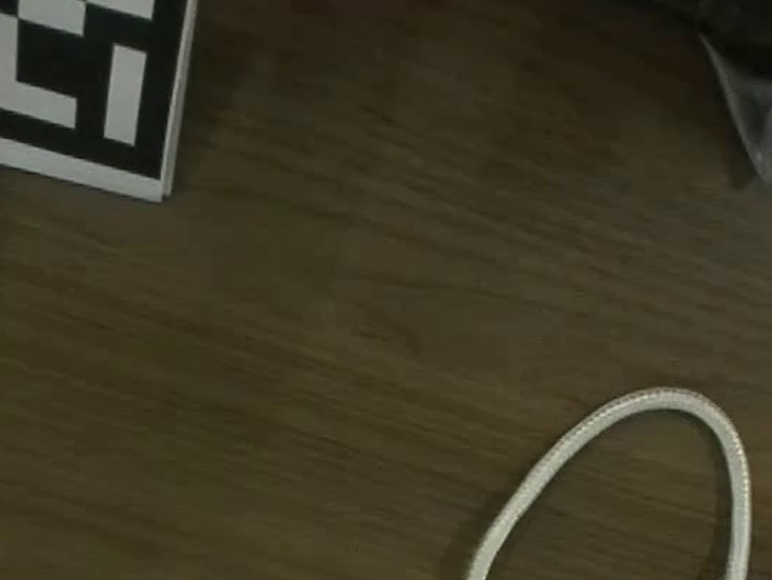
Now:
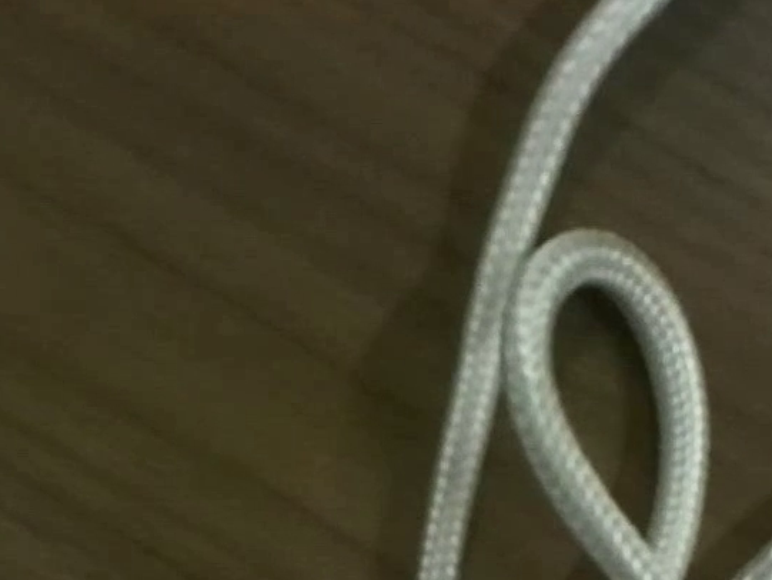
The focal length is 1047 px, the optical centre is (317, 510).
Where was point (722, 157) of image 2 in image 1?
[542, 571]
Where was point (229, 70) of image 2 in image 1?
out of view
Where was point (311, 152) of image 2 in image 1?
out of view
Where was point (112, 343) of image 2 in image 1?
out of view
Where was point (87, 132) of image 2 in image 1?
out of view
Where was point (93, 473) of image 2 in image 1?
out of view
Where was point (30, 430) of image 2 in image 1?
out of view
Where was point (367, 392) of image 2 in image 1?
out of view
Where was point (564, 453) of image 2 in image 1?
out of view
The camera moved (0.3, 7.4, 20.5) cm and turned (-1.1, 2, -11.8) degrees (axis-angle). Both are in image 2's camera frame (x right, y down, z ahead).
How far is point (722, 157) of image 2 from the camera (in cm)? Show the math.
Same point in image 1: (542, 571)
Lens distortion: small
With the camera's turn undone = (542, 571) rotated by (1.1, -2, 11.8) degrees = (489, 591)
Shift in y = 591 - 157 = 434 px
Pixels from centre = 591 - 510 = 81 px
Depth = (focal length * move down - pixels from centre * move ahead) / shift = (1047 * 7.4 - 81 * 20.5) / 434 = (7747.8 - 1660.5) / 434 = 6087.3 / 434 = 14.0 cm
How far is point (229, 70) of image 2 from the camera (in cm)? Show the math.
Same point in image 1: out of view, so can't triangulate
Estimated depth: about 13.7 cm
